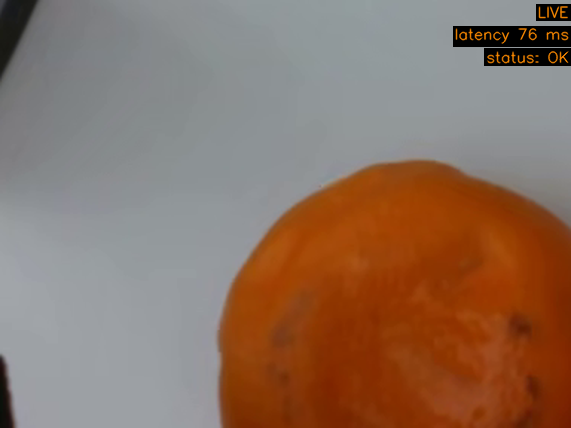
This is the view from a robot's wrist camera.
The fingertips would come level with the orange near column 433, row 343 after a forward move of 0.017 m.
